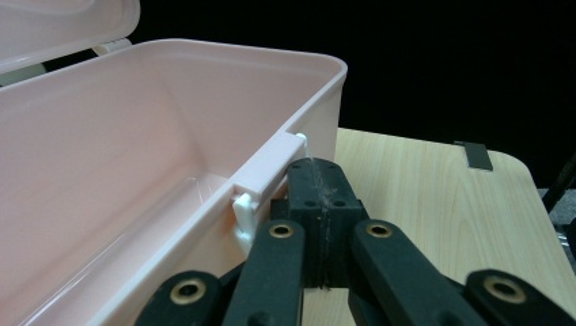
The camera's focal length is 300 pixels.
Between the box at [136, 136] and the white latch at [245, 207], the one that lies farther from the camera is the box.
